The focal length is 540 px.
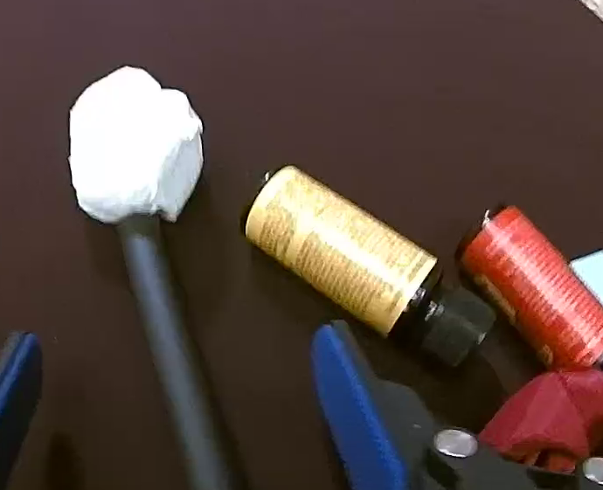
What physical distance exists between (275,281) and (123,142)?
0.185ft

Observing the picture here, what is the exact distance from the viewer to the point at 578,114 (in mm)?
209

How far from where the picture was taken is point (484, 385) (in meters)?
0.14

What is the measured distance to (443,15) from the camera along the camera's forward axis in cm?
24.5

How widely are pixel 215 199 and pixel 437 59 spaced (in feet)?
0.41

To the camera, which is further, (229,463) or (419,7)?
(419,7)

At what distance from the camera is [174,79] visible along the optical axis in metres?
0.20

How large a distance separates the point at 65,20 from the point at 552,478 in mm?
257

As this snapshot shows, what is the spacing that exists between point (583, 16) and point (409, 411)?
0.28 m

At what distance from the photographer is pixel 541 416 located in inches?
4.03

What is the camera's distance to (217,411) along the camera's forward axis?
0.394 ft

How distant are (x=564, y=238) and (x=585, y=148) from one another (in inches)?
2.09

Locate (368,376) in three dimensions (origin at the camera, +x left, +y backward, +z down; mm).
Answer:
(-13, -99, 25)

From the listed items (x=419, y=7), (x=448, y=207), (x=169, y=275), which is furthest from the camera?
(x=419, y=7)

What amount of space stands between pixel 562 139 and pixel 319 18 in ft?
0.40

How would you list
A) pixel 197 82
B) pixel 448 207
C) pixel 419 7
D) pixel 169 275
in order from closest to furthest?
pixel 169 275
pixel 448 207
pixel 197 82
pixel 419 7

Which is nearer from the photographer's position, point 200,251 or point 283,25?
point 200,251

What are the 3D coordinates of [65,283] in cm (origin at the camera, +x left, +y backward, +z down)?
(6.6, -14.0, 1.2)

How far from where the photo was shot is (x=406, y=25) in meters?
0.23

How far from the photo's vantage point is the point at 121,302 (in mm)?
139

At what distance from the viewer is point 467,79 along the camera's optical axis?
0.21 m

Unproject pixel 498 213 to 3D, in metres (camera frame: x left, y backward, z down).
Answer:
(-0.055, -0.141, -0.008)

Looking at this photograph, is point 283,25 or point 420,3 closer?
point 283,25
